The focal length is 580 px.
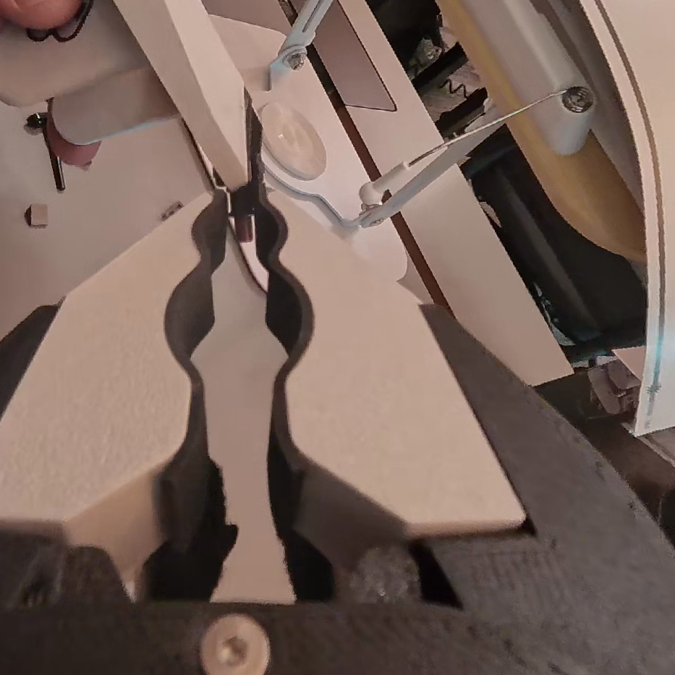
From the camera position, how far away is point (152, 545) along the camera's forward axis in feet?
0.251

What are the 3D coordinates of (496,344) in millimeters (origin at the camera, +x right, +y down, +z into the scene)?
(124, -1, 513)

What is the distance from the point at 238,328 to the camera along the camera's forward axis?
30.6cm

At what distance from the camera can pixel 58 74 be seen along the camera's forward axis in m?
0.131

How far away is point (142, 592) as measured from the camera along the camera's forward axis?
0.222 m

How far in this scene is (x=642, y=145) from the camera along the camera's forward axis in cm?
22.6

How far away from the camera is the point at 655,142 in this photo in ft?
0.746

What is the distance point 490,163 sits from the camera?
1284 mm

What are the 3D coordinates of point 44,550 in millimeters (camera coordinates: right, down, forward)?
(-31, 22, 61)

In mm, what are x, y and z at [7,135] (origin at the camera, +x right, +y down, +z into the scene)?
(-154, -94, 239)

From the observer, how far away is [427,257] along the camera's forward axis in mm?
487

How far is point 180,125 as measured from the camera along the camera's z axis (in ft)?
1.075
